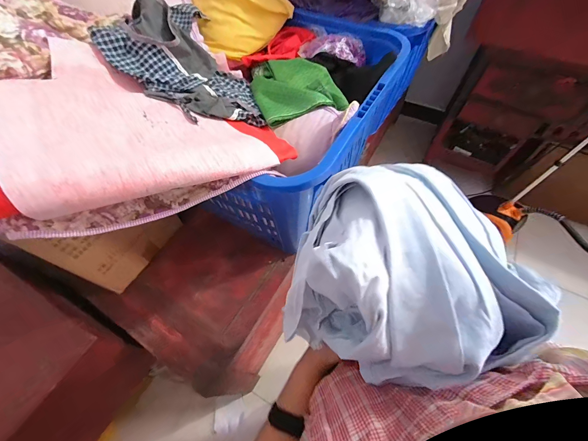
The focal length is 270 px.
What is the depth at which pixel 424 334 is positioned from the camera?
0.814ft

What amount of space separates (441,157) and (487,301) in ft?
5.336

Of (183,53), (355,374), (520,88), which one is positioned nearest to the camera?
(355,374)

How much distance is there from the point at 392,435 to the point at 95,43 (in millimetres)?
750

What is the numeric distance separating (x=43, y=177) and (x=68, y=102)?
19.0 centimetres

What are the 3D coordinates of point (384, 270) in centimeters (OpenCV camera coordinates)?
(7.6, 4.2, 22.8)

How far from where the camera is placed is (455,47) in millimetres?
1482

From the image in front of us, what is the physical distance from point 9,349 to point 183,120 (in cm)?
77.3

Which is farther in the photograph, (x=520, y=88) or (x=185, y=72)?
(x=520, y=88)

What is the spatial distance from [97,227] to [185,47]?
0.418 metres

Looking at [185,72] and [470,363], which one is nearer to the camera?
[470,363]

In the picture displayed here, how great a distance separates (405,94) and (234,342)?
1.933 meters

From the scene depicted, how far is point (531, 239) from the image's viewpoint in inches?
65.82

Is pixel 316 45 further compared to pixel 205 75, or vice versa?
pixel 316 45

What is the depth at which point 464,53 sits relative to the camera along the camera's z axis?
58.70 inches

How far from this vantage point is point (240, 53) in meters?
0.753

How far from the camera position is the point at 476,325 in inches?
9.64

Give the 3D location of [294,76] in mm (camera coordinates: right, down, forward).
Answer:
(2, -328, 608)

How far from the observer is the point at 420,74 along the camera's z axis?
1725mm

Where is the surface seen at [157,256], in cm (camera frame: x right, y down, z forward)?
(-41.0, 10.9, 80.7)

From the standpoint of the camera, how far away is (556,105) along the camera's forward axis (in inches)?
45.02

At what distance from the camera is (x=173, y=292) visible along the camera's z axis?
0.758 meters

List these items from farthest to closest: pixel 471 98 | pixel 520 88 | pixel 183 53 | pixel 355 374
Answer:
pixel 471 98 → pixel 520 88 → pixel 183 53 → pixel 355 374
